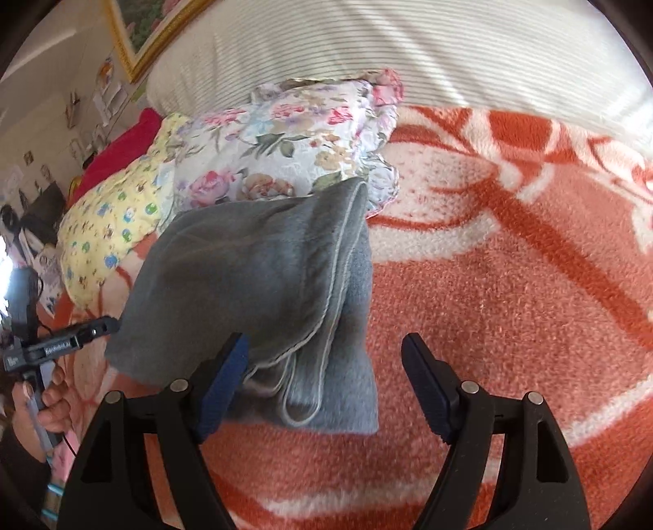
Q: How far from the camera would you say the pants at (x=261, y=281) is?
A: About 18.1 cm.
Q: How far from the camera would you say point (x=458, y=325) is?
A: About 16.7 cm.
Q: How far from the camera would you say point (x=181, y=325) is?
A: About 19.8 cm.
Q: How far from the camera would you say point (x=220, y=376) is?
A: About 7.9 cm.
